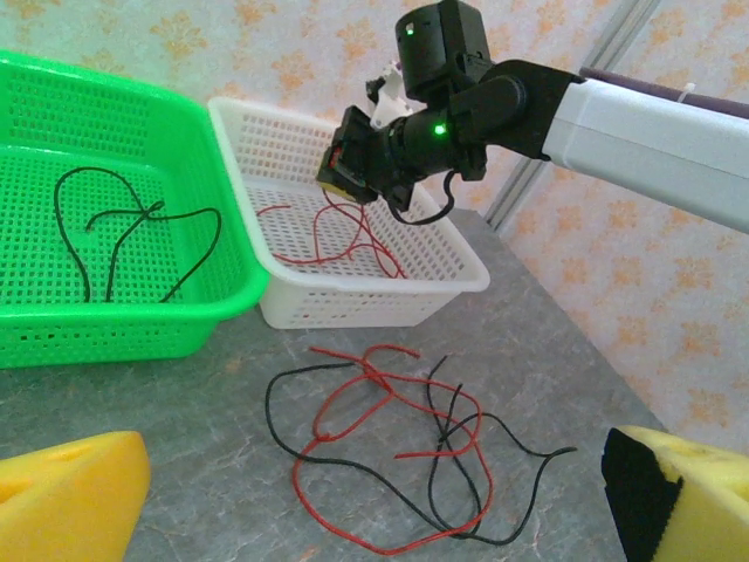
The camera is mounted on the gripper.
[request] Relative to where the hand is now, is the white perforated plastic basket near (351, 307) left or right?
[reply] left
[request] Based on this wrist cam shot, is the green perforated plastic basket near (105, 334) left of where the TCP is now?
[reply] yes
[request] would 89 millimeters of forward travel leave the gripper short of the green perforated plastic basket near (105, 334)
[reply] yes
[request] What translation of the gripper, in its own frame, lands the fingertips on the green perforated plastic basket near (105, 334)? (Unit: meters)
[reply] left: 0.187 meters; down: 0.099 meters; forward: 0.199 meters
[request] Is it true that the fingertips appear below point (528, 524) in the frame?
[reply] no
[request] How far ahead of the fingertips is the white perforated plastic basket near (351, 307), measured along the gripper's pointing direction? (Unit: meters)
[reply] 0.329 meters
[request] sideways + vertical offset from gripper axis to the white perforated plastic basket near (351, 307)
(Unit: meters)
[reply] left: 0.023 meters; down: 0.148 meters
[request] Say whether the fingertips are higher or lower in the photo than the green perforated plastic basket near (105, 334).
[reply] lower
